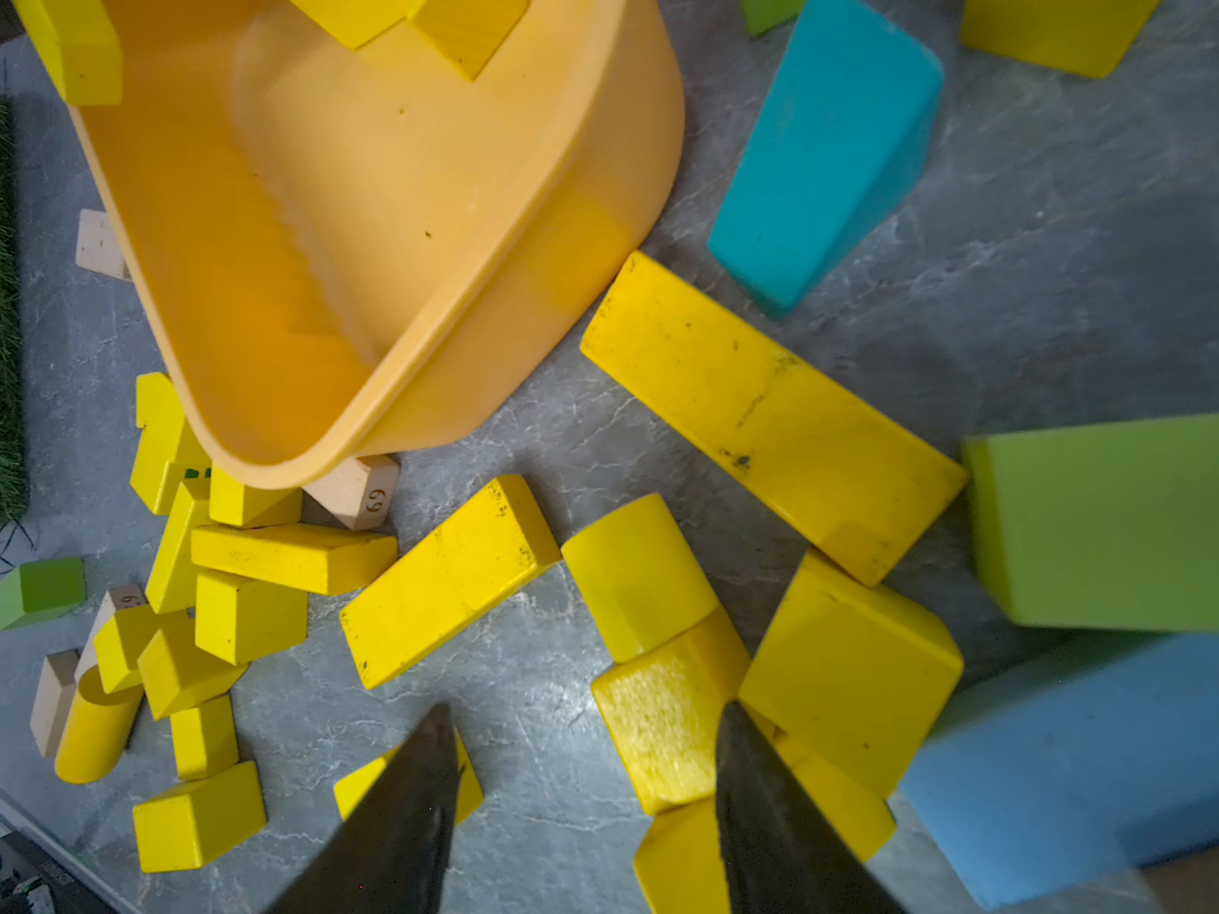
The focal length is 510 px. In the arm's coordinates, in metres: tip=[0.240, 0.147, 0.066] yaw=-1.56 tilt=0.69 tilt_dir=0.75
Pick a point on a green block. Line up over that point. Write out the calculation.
Green block: at (1118, 523)
Where the gripper would land: (638, 684)
Error right in the picture ≈ 0.080 m
Error up in the picture ≈ 0.039 m
Picture right, in the arm's axes = (cos(yaw), sin(yaw)) = (cos(-1.56), sin(-1.56)) = (0.011, -1.000)
Picture up, in the arm's axes = (-sin(yaw), cos(yaw)) = (1.000, 0.011)
Move = error right × picture right + error up × picture up = 0.080 × (0.011, -1.000) + 0.039 × (1.000, 0.011) = (0.040, -0.080) m
Target = tip + move = (0.240, 0.147) + (0.040, -0.080) = (0.280, 0.067) m
Distance to move = √(0.040² + (-0.080)²) = 0.089 m
Already lined up (within 0.02 m)? 0.089 ≥ 0.02, so no
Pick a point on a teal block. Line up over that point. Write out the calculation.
Teal block: at (827, 142)
Where the gripper would land: (638, 684)
Error right in the picture ≈ 0.039 m
Error up in the picture ≈ 0.107 m
Picture right, in the arm's axes = (cos(yaw), sin(yaw)) = (cos(-1.56), sin(-1.56)) = (0.011, -1.000)
Picture up, in the arm's axes = (-sin(yaw), cos(yaw)) = (1.000, 0.011)
Move = error right × picture right + error up × picture up = 0.039 × (0.011, -1.000) + 0.107 × (1.000, 0.011) = (0.107, -0.038) m
Target = tip + move = (0.240, 0.147) + (0.107, -0.038) = (0.347, 0.109) m
Distance to move = √(0.107² + (-0.038)²) = 0.114 m
Already lined up (within 0.02 m)? 0.114 ≥ 0.02, so no
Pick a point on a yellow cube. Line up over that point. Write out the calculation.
Yellow cube: at (668, 728)
Where the gripper would land: (638, 684)
Error right in the picture ≈ 0.007 m
Error up in the picture ≈ -0.008 m
Picture right, in the arm's axes = (cos(yaw), sin(yaw)) = (cos(-1.56), sin(-1.56)) = (0.011, -1.000)
Picture up, in the arm's axes = (-sin(yaw), cos(yaw)) = (1.000, 0.011)
Move = error right × picture right + error up × picture up = 0.007 × (0.011, -1.000) + (-0.008) × (1.000, 0.011) = (-0.008, -0.007) m
Target = tip + move = (0.240, 0.147) + (-0.008, -0.007) = (0.232, 0.140) m
Distance to move = √((-0.008)² + (-0.007)²) = 0.011 m
Already lined up (within 0.02 m)? 0.011 < 0.02, so yes
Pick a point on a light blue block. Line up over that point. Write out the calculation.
Light blue block: at (1111, 753)
Where the gripper would land: (638, 684)
Error right in the picture ≈ 0.084 m
Error up in the picture ≈ 0.000 m
Picture right, in the arm's axes = (cos(yaw), sin(yaw)) = (cos(-1.56), sin(-1.56)) = (0.011, -1.000)
Picture up, in the arm's axes = (-sin(yaw), cos(yaw)) = (1.000, 0.011)
Move = error right × picture right + error up × picture up = 0.084 × (0.011, -1.000) + 0.000 × (1.000, 0.011) = (0.001, -0.084) m
Target = tip + move = (0.240, 0.147) + (0.001, -0.084) = (0.241, 0.063) m
Distance to move = √(0.001² + (-0.084)²) = 0.084 m
Already lined up (within 0.02 m)? 0.084 ≥ 0.02, so no
